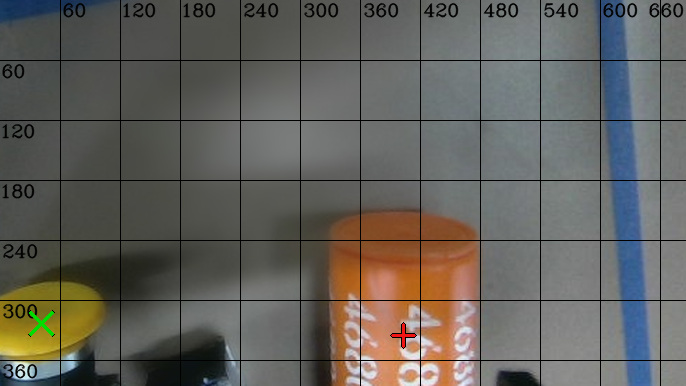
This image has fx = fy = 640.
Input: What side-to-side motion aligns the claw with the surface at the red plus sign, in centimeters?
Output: Just about 3.2 centimeters right.
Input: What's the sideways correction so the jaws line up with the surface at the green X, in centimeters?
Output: It comes to 7.5 centimeters left.
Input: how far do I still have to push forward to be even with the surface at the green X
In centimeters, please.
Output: Looks like 3.2 centimeters.
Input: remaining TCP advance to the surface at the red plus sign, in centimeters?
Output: Estimated 2.7 centimeters.
